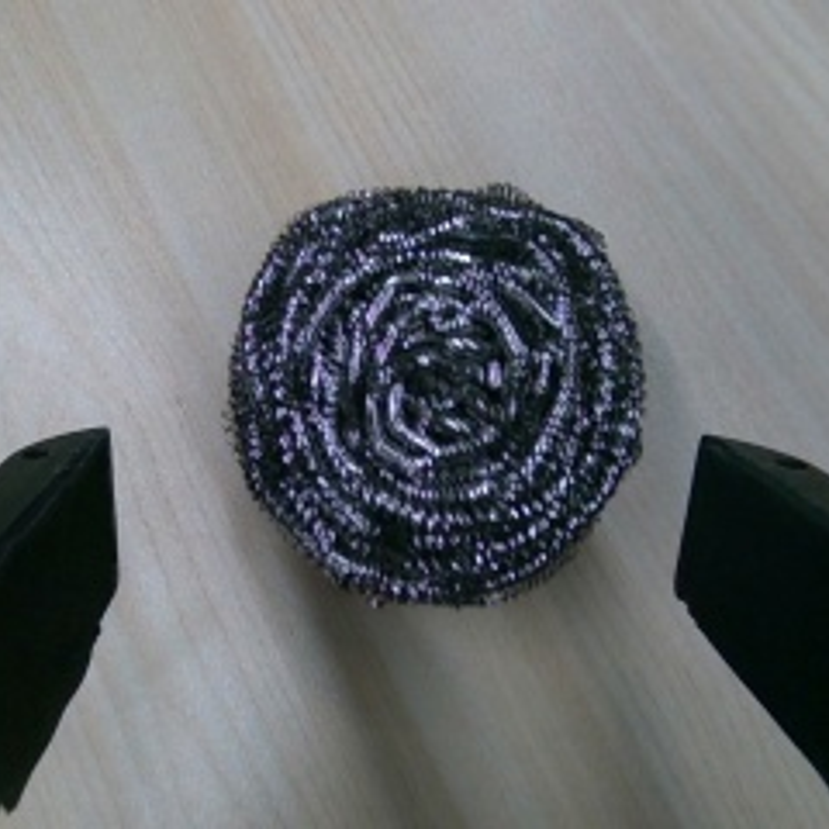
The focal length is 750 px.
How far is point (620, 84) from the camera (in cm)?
13.3
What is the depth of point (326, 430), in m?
0.097
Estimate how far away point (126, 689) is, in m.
0.135
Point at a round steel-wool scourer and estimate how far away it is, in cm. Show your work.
Position in the image: (440, 378)
Edges: (436, 191), (436, 602)
Size in pixels = 602 - 191 = 411 px
True size ≈ 5.5 cm
Distance = focal length × true size / size in pixels = 750 × 5.5 / 411 = 10.0 cm
